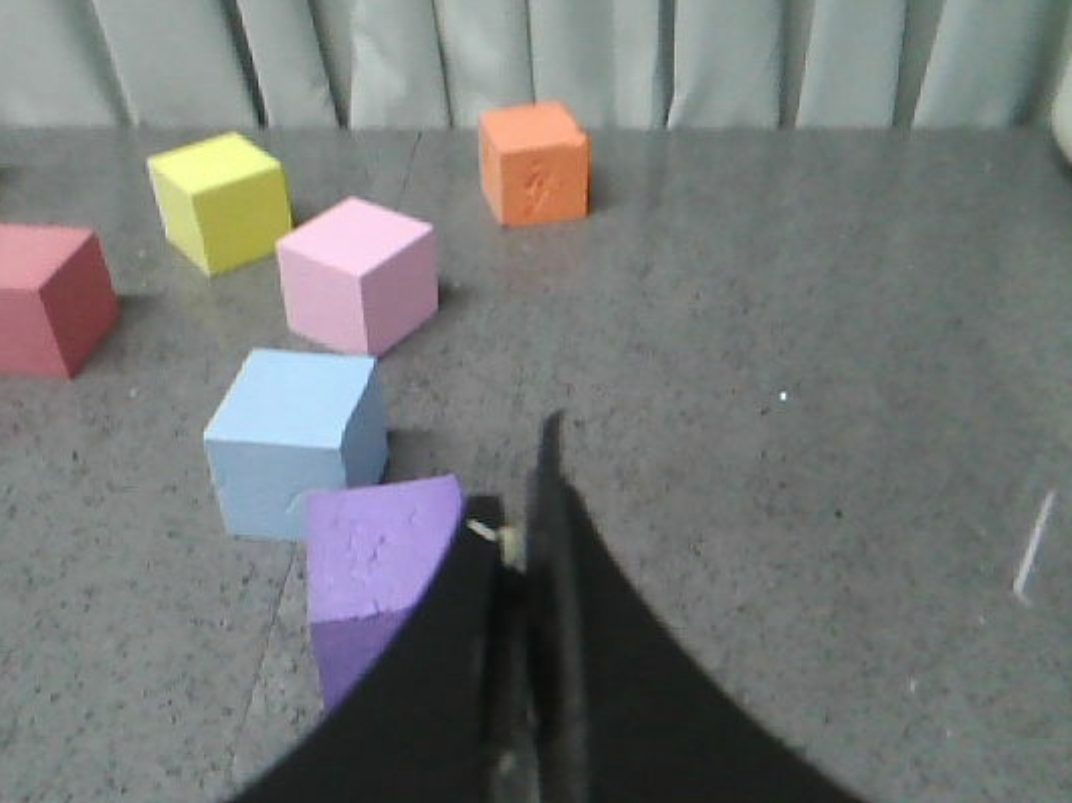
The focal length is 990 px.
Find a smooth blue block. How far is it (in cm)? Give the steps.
Location: (297, 428)
Opposite edges: (295, 352), (295, 539)
Size in pixels = 539 − 352 = 187 px
Real size ≈ 8.2 cm
Depth = focal length × real size ÷ size in pixels = 990 × 8.2 ÷ 187 = 43.4 cm
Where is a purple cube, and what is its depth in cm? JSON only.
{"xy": [378, 539], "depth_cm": 36.2}
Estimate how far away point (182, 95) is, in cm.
79.3
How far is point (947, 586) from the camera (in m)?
0.411
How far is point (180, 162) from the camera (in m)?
0.615
